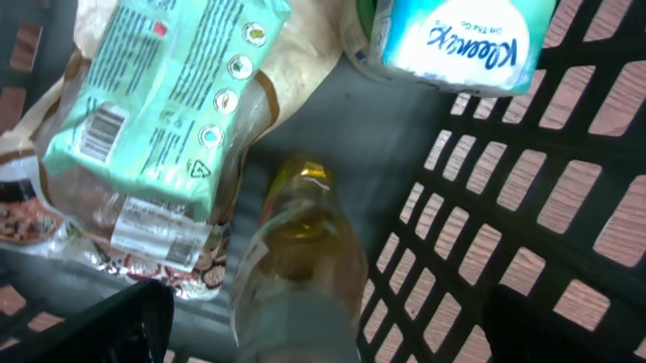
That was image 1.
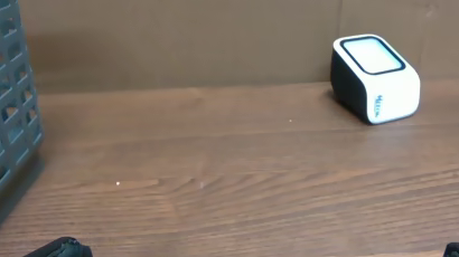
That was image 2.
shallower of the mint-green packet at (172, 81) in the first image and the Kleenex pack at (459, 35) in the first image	Kleenex pack
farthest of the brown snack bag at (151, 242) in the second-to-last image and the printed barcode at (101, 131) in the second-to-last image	brown snack bag
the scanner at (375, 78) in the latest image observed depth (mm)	479
